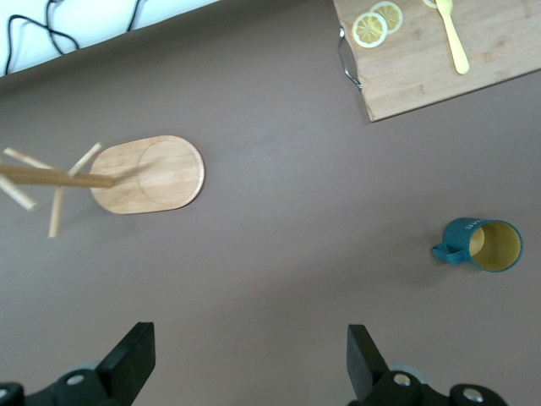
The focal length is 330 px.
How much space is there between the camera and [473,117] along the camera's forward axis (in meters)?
0.579

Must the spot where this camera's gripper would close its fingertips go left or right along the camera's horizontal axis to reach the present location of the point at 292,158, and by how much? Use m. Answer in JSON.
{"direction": "right", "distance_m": 0.045}

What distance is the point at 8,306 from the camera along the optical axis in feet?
2.082

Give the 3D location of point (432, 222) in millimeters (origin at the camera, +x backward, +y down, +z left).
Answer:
(-590, 28, -288)

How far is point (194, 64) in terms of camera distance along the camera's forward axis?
23.69 inches

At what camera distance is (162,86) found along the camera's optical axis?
0.606 meters

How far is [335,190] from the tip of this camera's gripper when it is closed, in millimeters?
458

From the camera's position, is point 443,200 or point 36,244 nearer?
point 443,200

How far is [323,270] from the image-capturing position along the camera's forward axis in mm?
602

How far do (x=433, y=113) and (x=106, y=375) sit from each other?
62.3 cm

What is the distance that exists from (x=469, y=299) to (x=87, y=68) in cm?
82.7

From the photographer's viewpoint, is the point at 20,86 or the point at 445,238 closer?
the point at 445,238

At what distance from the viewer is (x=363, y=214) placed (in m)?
0.595

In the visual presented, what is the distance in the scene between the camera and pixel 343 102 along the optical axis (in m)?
0.590

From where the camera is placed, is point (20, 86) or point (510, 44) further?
point (20, 86)

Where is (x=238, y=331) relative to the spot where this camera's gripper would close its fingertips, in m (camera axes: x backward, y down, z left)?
(-0.449, 0.173, 0.054)

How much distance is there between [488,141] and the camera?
22.81 inches

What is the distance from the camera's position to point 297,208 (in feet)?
1.970

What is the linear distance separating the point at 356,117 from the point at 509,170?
0.947 feet

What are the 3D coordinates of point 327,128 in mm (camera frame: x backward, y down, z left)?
(-593, -140, -98)

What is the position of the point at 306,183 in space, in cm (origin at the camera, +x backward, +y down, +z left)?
(-59.8, -4.3, -6.1)

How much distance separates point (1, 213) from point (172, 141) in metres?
0.370

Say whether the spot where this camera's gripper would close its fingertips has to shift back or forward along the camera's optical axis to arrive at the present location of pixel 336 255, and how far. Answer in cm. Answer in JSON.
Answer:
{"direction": "forward", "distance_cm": 43.6}

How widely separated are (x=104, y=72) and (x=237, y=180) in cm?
32.5

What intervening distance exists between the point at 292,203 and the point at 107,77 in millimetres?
419
